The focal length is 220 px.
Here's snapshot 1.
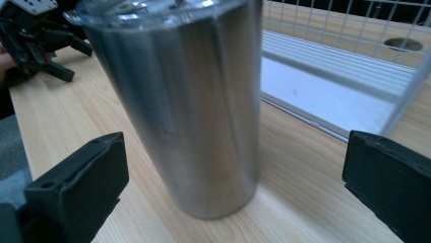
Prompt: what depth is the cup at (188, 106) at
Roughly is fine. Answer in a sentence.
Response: The cup at (188, 106) is at a depth of 11 centimetres.

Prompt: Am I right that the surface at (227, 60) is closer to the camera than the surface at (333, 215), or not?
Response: yes

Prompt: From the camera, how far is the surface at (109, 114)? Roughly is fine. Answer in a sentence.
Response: The surface at (109, 114) has a depth from the camera of 31 centimetres.

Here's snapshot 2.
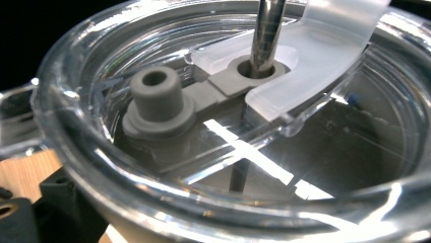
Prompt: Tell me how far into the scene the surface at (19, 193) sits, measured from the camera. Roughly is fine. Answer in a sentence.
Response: From the lens, the surface at (19, 193) is about 43 centimetres away.

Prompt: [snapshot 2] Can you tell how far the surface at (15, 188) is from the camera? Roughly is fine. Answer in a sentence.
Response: The surface at (15, 188) is at a depth of 44 centimetres.

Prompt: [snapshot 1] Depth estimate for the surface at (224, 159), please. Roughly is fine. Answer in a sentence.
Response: The camera depth at the surface at (224, 159) is 15 centimetres.

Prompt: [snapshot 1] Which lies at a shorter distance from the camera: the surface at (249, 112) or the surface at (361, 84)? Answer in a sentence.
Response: Of the surface at (249, 112) and the surface at (361, 84), the lower depth value goes to the surface at (249, 112).

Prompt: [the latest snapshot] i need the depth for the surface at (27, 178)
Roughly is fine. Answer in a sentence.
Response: The surface at (27, 178) appears at a camera distance of 45 centimetres.

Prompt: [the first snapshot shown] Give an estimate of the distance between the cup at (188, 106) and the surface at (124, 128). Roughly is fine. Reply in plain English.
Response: Straight-line distance, the cup at (188, 106) to the surface at (124, 128): 20 centimetres.

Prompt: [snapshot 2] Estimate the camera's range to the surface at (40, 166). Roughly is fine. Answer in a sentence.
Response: The depth of the surface at (40, 166) is 48 centimetres.

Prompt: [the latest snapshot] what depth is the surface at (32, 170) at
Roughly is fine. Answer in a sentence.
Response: The range from the camera to the surface at (32, 170) is 47 centimetres.

